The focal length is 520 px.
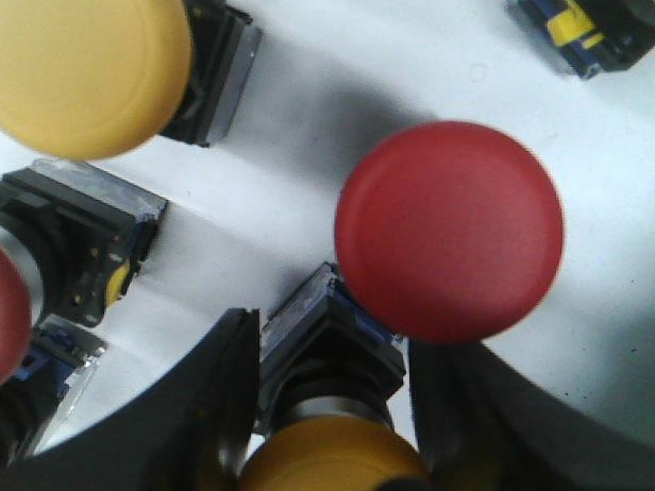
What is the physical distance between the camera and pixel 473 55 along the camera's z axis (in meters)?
0.15

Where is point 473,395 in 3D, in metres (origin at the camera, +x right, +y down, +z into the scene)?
(0.024, 0.025, 0.087)

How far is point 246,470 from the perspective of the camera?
0.10 metres

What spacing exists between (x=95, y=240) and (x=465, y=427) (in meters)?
0.10

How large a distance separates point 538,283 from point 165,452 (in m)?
0.06

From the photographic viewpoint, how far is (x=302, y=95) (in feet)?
0.51

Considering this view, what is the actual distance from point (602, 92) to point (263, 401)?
13.0 cm

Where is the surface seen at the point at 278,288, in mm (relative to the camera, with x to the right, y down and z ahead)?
(-16, 14, 172)

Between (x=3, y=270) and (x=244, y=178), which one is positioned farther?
(x=244, y=178)

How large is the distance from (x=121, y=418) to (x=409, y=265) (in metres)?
0.05

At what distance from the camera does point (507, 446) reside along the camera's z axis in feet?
0.24

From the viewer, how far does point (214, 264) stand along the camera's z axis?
0.17 meters

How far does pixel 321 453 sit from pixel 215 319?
0.09 m

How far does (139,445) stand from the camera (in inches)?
2.68

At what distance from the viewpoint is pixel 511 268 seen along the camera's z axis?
8.8 centimetres

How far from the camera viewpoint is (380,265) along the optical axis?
0.09 m

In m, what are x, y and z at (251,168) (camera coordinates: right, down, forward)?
(-0.024, -0.024, 0.162)

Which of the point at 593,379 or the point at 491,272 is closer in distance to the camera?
the point at 491,272

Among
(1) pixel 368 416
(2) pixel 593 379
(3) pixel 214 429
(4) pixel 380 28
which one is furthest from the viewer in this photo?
(2) pixel 593 379

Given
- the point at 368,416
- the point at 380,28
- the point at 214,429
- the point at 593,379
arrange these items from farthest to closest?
the point at 593,379
the point at 380,28
the point at 368,416
the point at 214,429

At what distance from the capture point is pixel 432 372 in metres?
0.11

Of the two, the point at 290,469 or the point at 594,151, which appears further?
the point at 594,151
